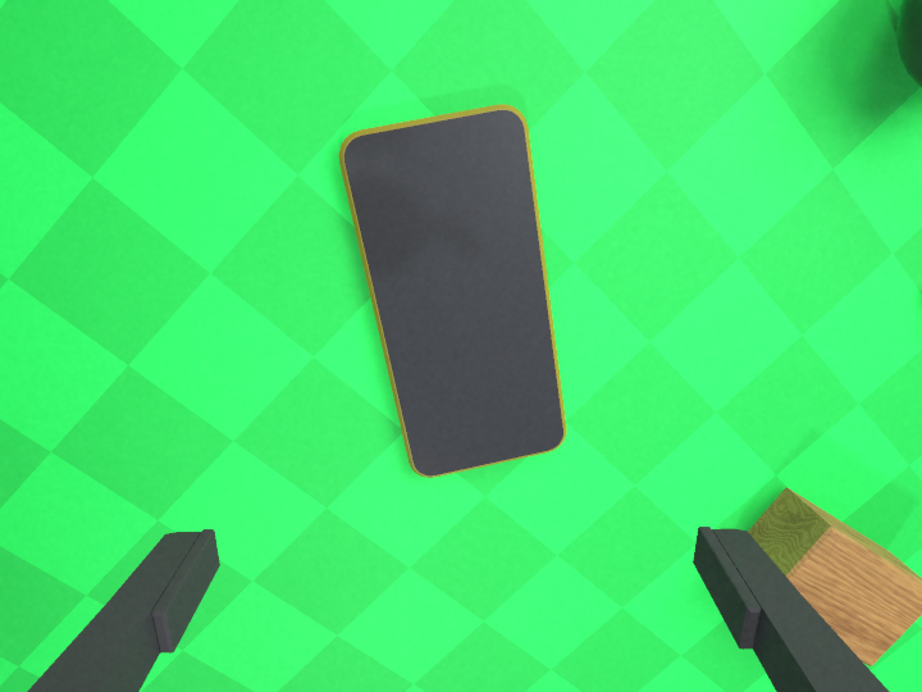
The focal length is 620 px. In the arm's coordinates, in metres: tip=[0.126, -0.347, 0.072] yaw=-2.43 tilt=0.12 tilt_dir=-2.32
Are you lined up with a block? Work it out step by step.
Block: at (841, 574)
Going straight down, the gripper lands at: (414, 321)
Error right in the picture ≈ 0.195 m
Error up in the picture ≈ -0.123 m
Picture right, in the arm's axes = (cos(yaw), sin(yaw)) = (cos(-2.43), sin(-2.43)) = (-0.757, -0.653)
Picture up, in the arm's axes = (-sin(yaw), cos(yaw)) = (0.653, -0.757)
Move = error right · picture right + error up · picture up = 0.195 · (-0.757, -0.653) + (-0.123) · (0.653, -0.757) = (-0.228, -0.034) m
Goal = tip + move = (0.126, -0.347) + (-0.228, -0.034) = (-0.102, -0.381) m
Distance to move = √((-0.228)² + (-0.034)²) = 0.231 m
Lined up (within 0.02 m)? 0.231 ≥ 0.02, so no
